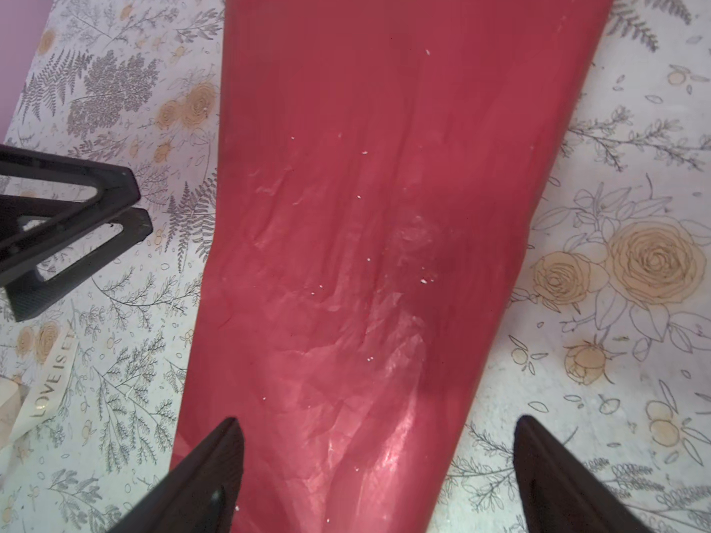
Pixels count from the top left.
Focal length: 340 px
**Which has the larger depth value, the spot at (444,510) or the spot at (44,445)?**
the spot at (44,445)

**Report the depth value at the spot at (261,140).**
roughly 0.223 m

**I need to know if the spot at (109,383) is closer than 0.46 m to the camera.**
yes

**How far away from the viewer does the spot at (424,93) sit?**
roughly 0.175 m

